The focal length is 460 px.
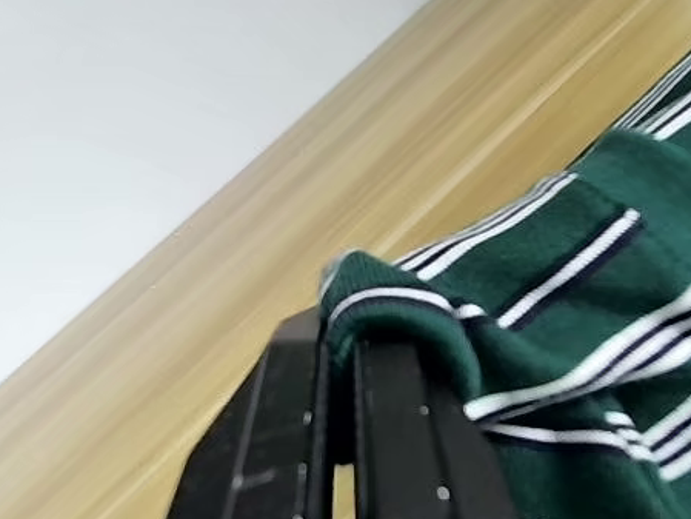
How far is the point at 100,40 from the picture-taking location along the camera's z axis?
0.52 metres

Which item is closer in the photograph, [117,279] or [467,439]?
[467,439]

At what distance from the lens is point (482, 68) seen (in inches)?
16.31

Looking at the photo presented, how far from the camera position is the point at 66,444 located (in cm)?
36.0

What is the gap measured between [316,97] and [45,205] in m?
0.36

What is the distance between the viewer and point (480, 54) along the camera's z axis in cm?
43.9

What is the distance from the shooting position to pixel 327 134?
55.1 cm

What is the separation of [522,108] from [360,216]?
136 mm

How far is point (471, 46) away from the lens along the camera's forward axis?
1.530 feet

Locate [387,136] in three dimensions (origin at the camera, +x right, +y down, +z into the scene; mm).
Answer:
(39, -116, 439)

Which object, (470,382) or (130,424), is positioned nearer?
(470,382)

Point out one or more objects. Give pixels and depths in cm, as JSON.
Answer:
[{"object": "white wall", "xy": [66, 62], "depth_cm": 51.4}]

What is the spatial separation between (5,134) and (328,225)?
1.313ft

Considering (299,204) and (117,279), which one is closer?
(299,204)

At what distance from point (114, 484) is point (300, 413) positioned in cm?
28.9

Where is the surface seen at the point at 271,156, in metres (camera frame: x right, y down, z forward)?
(-0.099, -0.138, 0.619)

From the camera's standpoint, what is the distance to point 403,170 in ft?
1.21

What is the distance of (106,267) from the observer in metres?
0.58
